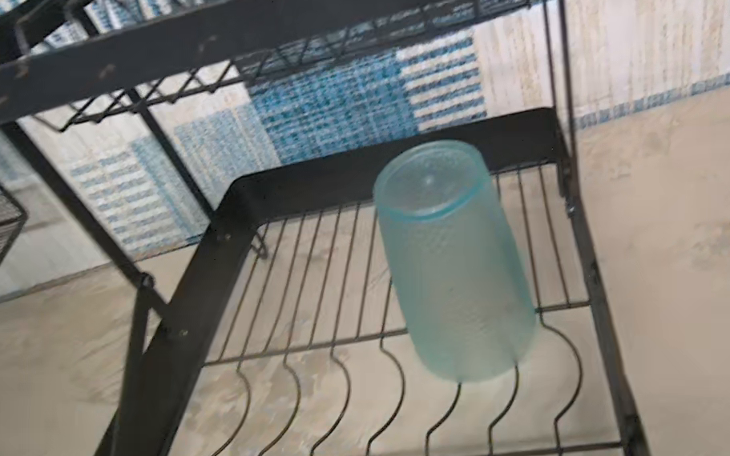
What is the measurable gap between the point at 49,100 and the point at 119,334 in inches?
13.86

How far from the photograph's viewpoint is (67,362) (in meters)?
0.511

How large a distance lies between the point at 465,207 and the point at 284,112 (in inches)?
12.60

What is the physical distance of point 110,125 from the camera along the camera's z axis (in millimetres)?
549

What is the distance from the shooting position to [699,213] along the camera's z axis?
14.70 inches

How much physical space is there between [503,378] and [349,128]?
299 mm

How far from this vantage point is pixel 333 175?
1.555 ft

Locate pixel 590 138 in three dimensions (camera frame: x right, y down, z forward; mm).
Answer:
(207, -75, 476)

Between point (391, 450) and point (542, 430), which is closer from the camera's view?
point (542, 430)

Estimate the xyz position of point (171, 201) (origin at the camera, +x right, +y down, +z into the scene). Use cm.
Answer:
(-19.8, -2.4, 59.4)

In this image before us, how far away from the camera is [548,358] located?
0.322m

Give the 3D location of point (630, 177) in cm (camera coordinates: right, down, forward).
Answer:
(21.8, -3.8, 42.4)

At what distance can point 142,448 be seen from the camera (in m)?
0.341

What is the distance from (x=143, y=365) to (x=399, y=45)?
12.68 inches

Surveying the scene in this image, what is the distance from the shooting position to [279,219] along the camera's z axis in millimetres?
510

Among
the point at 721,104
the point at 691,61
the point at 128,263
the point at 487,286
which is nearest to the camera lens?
the point at 487,286

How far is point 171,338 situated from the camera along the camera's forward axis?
0.385 metres

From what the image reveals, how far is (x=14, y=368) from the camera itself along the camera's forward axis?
533mm

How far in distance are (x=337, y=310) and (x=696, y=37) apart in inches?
15.54

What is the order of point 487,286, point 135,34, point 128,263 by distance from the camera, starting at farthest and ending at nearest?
1. point 128,263
2. point 487,286
3. point 135,34

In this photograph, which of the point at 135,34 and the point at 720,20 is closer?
the point at 135,34

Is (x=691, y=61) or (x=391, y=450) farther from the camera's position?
(x=691, y=61)

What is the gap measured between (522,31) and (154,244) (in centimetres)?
43.7
